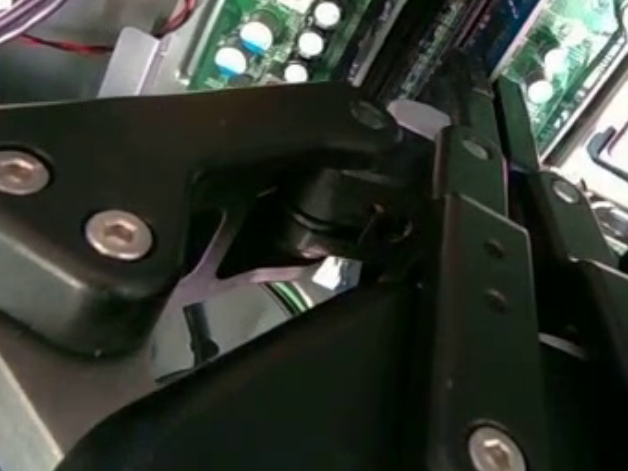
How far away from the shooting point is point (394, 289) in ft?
0.303

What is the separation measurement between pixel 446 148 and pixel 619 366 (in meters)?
0.047

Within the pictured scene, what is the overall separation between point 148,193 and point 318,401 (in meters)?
0.031

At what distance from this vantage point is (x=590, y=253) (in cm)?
11.2

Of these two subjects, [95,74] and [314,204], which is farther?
[95,74]

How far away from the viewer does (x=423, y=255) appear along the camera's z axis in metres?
0.096

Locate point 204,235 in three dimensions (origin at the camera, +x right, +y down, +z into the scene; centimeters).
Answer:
(-1.5, 0.0, 10.7)

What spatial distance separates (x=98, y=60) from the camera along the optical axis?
0.687 ft

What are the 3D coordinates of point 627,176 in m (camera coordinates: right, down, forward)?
(0.083, -0.015, 0.185)

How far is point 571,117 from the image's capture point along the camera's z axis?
180 millimetres

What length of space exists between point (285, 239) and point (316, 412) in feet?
0.159

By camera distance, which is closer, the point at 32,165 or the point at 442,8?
the point at 32,165

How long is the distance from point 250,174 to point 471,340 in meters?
0.040

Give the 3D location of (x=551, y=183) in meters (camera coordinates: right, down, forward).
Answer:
(0.042, -0.009, 0.127)

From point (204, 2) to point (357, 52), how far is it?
0.151ft

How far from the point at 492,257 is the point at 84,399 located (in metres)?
0.049

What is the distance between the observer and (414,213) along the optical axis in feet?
0.368

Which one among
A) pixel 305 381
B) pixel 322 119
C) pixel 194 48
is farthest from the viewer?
pixel 194 48

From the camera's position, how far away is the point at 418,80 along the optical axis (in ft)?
0.591

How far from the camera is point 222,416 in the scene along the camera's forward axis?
69 millimetres

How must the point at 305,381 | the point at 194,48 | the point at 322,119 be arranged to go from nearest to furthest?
the point at 305,381, the point at 322,119, the point at 194,48

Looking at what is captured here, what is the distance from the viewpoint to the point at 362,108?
0.118 metres

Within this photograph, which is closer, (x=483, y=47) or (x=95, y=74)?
(x=483, y=47)
